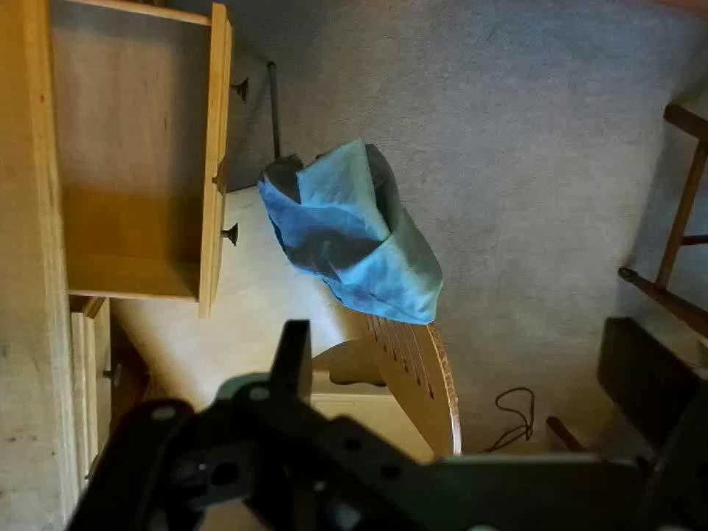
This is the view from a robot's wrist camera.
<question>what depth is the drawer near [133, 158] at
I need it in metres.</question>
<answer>0.696 m.</answer>
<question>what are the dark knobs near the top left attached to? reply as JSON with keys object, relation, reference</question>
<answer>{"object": "dark knobs", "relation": "on", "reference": "front of the open wooden drawer"}</answer>
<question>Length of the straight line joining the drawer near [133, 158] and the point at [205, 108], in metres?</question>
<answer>0.113 m.</answer>
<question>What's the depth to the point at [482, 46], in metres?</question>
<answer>1.295 m.</answer>
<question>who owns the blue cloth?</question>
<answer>can't tell from the photo</answer>
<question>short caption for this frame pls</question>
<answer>Blue cloth beside an open wooden drawer</answer>
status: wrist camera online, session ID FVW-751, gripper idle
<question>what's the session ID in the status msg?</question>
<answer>The session ID is FVW-751.</answer>
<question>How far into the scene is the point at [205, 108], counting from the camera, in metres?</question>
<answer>0.687 m.</answer>
